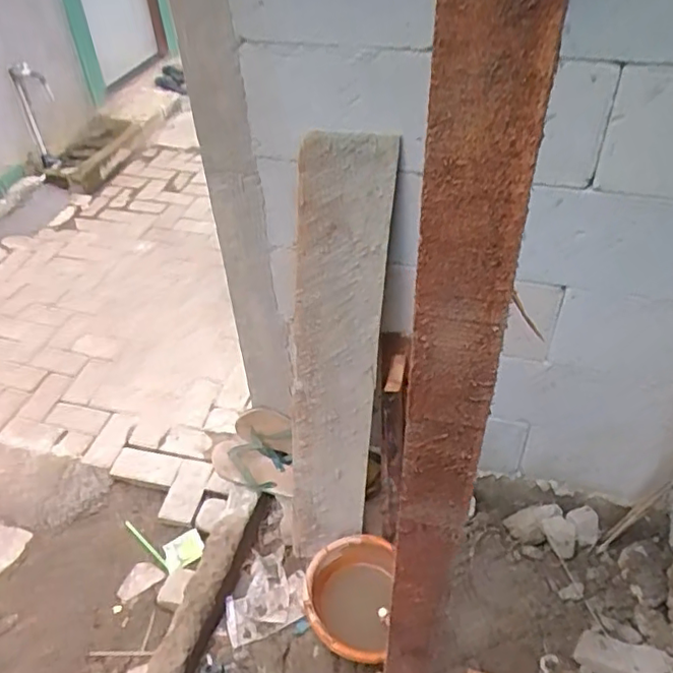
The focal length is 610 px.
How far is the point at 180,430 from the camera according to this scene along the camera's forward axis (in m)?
1.997

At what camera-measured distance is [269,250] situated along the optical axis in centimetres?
129.2

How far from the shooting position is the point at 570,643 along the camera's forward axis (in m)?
1.382

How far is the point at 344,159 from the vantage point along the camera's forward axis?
3.436 ft

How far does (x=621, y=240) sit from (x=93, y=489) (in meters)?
1.610

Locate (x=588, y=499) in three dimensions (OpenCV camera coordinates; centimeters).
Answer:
(64.0, 41.5, 155.0)

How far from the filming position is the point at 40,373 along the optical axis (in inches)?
81.83

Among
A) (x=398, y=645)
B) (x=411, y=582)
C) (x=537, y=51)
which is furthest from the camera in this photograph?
(x=398, y=645)

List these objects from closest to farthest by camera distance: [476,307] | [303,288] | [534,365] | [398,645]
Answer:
[476,307] → [398,645] → [303,288] → [534,365]

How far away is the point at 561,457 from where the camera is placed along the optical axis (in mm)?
1477

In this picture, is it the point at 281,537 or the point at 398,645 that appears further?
the point at 281,537

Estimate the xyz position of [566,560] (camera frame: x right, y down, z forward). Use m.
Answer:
(0.573, 0.558, 1.517)

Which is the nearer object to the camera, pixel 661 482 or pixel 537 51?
pixel 537 51

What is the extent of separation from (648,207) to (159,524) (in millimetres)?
1506

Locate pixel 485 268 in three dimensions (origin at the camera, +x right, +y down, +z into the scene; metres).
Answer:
(0.053, -0.024, 0.218)

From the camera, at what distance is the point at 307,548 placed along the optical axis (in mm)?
1497

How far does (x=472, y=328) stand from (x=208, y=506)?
67.19 inches

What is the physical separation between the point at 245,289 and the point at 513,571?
95.9cm

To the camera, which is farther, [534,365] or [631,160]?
[534,365]

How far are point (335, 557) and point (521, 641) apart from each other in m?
0.459

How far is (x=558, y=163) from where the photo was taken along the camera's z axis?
100.7 centimetres

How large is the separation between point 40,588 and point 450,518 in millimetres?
1743

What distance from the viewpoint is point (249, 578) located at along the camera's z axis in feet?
4.873
